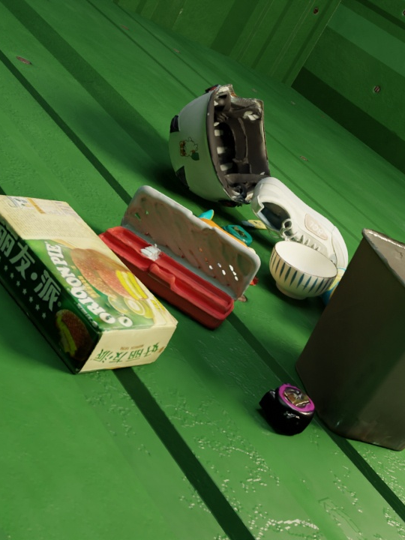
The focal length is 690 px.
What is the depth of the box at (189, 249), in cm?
92.4
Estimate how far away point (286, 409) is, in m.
0.787
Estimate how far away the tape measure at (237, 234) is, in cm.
122.9
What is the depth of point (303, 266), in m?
1.129
